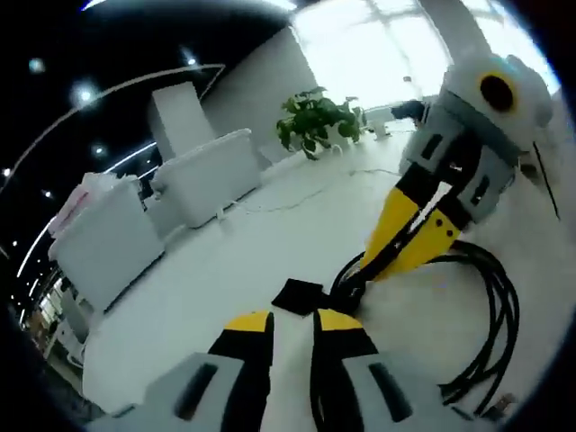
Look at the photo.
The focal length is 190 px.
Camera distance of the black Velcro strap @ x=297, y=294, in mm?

175 mm

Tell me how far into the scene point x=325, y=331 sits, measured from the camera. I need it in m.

0.079 m

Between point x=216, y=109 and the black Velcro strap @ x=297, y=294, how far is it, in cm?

435.2 cm

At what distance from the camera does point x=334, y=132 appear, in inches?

30.4 in

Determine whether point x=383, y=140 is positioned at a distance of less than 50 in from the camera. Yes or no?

yes

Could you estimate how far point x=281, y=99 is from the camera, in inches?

98.4 in

